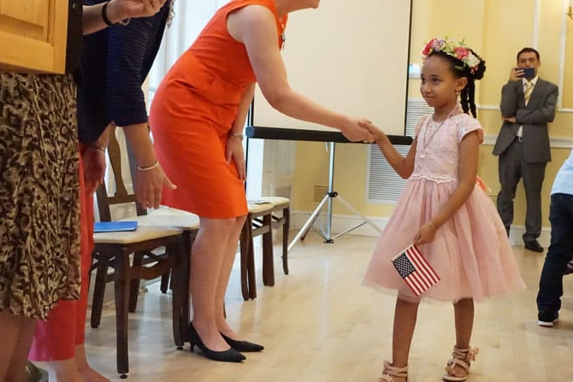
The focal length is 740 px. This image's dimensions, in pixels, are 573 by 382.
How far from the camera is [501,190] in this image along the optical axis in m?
5.85

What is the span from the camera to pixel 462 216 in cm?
228

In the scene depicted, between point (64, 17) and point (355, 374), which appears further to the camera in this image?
point (355, 374)

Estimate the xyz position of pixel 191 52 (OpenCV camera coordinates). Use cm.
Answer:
(-31, -45, 242)

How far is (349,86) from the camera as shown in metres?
5.20

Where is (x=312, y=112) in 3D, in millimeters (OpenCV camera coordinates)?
(76, -227, 2143)

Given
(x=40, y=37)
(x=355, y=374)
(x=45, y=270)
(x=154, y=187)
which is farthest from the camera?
(x=355, y=374)

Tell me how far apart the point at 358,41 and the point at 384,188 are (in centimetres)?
149

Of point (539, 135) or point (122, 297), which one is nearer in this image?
point (122, 297)

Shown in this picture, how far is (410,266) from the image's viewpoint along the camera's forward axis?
2.15 meters

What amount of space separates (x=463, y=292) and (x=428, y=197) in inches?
12.0

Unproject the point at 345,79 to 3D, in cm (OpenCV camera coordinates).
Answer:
(41, -78, 516)

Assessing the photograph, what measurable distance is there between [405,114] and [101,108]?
411cm

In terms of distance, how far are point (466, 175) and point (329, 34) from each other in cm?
296

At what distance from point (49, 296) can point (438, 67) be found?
1467mm

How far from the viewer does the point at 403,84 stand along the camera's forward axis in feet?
18.6

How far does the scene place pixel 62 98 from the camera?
52.4 inches

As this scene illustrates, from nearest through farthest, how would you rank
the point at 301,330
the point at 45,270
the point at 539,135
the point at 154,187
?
the point at 45,270 < the point at 154,187 < the point at 301,330 < the point at 539,135

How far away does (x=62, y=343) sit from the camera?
185 centimetres

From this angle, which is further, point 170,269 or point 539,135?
point 539,135

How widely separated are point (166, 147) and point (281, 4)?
0.60 metres

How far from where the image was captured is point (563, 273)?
332cm

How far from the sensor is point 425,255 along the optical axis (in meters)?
2.25
